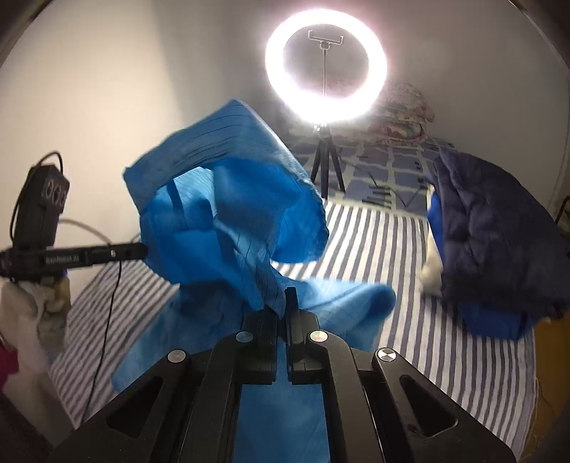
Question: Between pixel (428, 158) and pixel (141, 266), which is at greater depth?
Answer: pixel (428, 158)

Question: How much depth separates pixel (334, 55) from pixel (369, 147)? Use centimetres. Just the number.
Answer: 50.3

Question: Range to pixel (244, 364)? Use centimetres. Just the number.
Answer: 6.6

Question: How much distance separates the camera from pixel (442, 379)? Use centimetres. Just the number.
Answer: 18.9

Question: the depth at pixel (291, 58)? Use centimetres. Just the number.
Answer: 39.0

